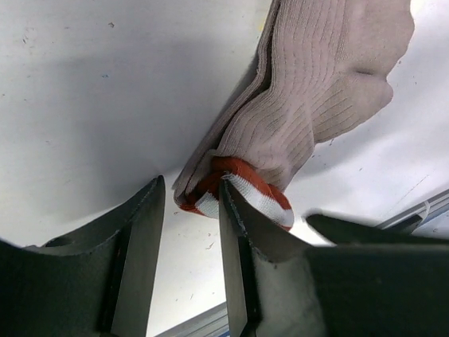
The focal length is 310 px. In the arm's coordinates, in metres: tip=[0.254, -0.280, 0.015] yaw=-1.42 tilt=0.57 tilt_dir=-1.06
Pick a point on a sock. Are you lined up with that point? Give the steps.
Sock: pixel (339, 28)
Spot straight below the gripper: (182, 174)
Error right in the picture ≈ 0.081 m
Error up in the picture ≈ 0.061 m
Picture right, in the arm's axes = (cos(yaw), sin(yaw)) = (cos(-1.42), sin(-1.42)) = (0.150, -0.989)
Picture up, in the arm's axes = (-sin(yaw), cos(yaw)) = (0.989, 0.150)
Move = error right × picture right + error up × picture up = 0.081 × (0.150, -0.989) + 0.061 × (0.989, 0.150) = (0.072, -0.071) m
Target = tip + move = (0.254, -0.280) + (0.072, -0.071) = (0.326, -0.351) m
Distance to move = √(0.072² + (-0.071)²) = 0.101 m
Lined up (within 0.02 m)? 0.101 ≥ 0.02, so no
